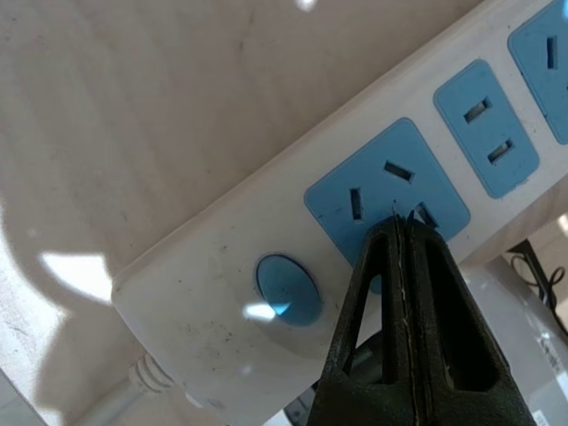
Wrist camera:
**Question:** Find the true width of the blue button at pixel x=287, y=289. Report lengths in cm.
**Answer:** 1.5 cm.

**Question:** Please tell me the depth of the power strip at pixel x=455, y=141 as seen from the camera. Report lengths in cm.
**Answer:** 14.8 cm.

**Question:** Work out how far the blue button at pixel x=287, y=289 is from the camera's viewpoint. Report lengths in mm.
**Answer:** 146 mm.

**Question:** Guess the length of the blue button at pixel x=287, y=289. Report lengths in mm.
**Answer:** 24 mm.

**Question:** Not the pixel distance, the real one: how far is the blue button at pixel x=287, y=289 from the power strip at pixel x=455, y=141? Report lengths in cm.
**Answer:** 6.7 cm.

